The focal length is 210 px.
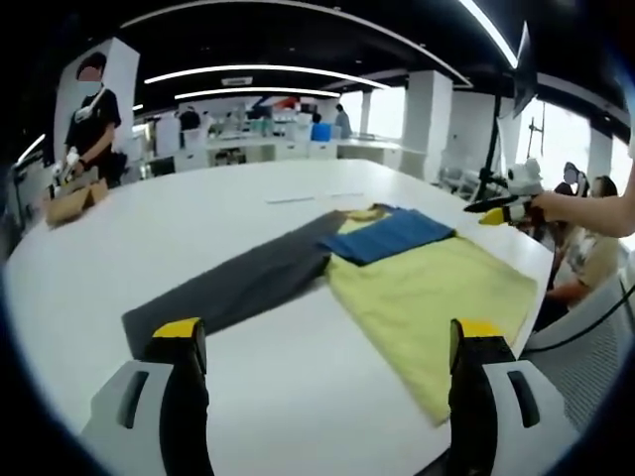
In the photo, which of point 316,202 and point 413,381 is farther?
point 316,202

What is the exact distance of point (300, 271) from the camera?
28.9 centimetres

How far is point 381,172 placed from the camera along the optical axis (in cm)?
97.8

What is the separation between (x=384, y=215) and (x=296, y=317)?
34.2 centimetres

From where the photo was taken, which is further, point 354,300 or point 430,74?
point 430,74

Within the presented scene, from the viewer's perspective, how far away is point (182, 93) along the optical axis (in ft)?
13.450

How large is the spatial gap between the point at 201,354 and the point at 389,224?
16.41 inches

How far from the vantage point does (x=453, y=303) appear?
0.246 meters

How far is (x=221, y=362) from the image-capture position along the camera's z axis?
159 mm

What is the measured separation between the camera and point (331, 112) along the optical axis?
5931mm

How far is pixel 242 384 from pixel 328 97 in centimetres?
742.5

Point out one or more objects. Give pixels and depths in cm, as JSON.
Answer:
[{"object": "garment", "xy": [427, 297], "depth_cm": 25.8}, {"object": "grey sleeve", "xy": [233, 288], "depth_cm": 25.2}, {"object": "white table", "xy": [198, 228], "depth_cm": 38.3}, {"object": "blue sleeve", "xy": [392, 236], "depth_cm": 39.6}]

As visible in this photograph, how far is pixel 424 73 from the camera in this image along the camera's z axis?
315.7cm

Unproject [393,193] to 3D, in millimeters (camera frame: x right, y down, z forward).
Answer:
(224, -131, 673)

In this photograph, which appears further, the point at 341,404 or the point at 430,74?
the point at 430,74

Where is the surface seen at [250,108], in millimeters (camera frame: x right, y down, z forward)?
(-2352, -3861, 5415)

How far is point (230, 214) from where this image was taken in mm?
452

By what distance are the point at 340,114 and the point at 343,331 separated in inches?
192.10
